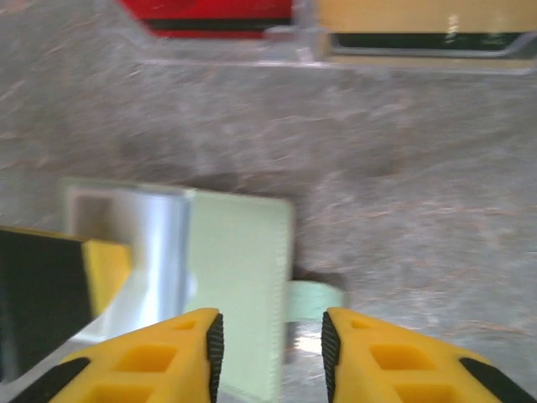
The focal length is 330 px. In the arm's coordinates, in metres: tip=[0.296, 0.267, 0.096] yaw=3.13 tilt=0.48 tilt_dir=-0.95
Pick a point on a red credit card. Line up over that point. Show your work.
Red credit card: at (170, 18)
Spot straight below the gripper: (319, 256)
Error right in the picture ≈ -0.070 m
Error up in the picture ≈ 0.119 m
Picture right, in the arm's axes = (cos(yaw), sin(yaw)) = (cos(3.13), sin(3.13)) = (-1.000, 0.012)
Picture up, in the arm's axes = (-sin(yaw), cos(yaw)) = (-0.012, -1.000)
Move = error right × picture right + error up × picture up = -0.070 × (-1.000, 0.012) + 0.119 × (-0.012, -1.000) = (0.069, -0.120) m
New position = tip + move = (0.296, 0.267) + (0.069, -0.120) = (0.365, 0.147) m
Distance to move = √(0.069² + (-0.120)²) = 0.138 m
Lined up before the move (within 0.02 m)? 0.138 ≥ 0.02, so no
